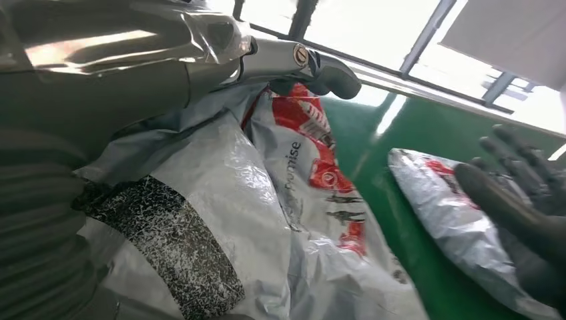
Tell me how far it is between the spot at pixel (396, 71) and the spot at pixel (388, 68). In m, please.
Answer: 0.091 metres
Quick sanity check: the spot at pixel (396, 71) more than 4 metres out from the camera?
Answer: no
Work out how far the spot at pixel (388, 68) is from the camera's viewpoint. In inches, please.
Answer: 115.5 inches
